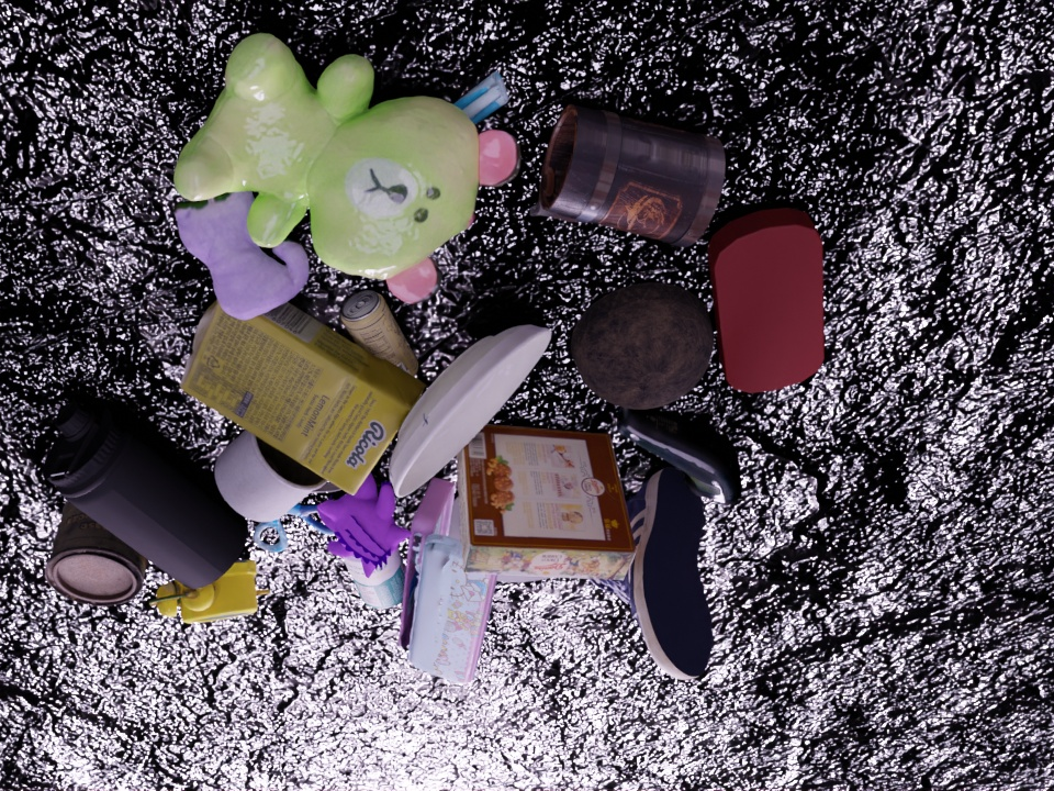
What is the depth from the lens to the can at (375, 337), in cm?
83.1
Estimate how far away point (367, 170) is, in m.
0.628
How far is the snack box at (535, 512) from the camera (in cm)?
90.2
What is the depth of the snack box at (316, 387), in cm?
82.8
